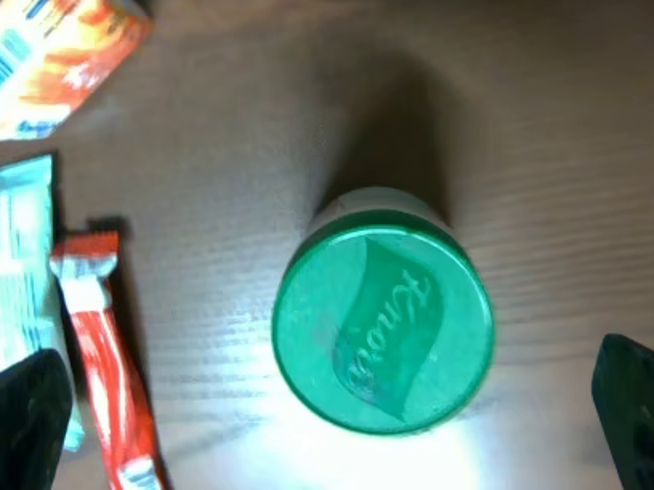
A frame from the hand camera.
left or right of the gripper, the green-lidded Kraft canister at x=383, y=333? -> right
depth of the green-lidded Kraft canister at x=383, y=333
In inches, please. Just the number. -> 5.9
